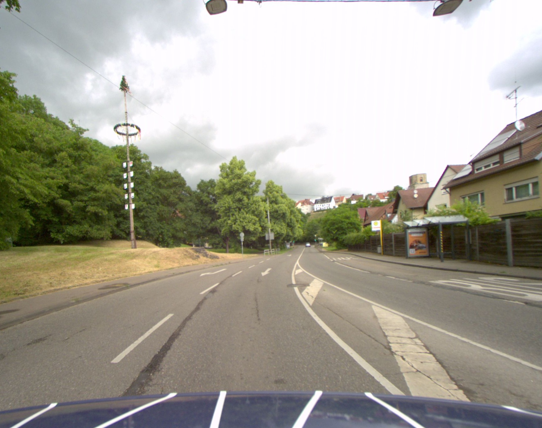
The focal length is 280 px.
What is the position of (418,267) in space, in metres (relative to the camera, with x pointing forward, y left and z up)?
(17.25, -8.02, -3.12)

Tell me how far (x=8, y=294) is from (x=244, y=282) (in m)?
9.09

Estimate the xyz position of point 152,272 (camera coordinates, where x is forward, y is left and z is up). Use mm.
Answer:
(16780, 7616, -3677)

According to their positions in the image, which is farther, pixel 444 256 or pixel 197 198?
pixel 197 198

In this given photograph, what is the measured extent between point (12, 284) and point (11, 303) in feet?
9.19

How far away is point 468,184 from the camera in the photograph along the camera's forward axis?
31.1 meters

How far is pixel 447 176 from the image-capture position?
144ft

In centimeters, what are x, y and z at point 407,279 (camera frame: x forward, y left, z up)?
(1340, -583, -295)

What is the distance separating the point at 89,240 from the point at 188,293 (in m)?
34.3

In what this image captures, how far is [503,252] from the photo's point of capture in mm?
14755

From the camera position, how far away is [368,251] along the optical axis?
124 ft

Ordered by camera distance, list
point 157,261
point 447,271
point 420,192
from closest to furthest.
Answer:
point 447,271 < point 157,261 < point 420,192

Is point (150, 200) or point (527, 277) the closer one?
point (527, 277)

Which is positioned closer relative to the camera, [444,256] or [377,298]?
[377,298]

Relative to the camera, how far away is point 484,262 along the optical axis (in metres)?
16.6

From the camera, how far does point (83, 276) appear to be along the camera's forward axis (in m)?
12.2

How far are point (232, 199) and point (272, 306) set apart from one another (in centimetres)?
3570

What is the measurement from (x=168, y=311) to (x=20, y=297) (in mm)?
5363

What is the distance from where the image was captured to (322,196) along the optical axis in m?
37.4

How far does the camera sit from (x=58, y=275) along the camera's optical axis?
11647 mm

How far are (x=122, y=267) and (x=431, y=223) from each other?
19.5 meters

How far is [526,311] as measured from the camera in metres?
7.34

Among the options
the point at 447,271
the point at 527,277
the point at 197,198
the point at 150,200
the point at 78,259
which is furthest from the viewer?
the point at 197,198
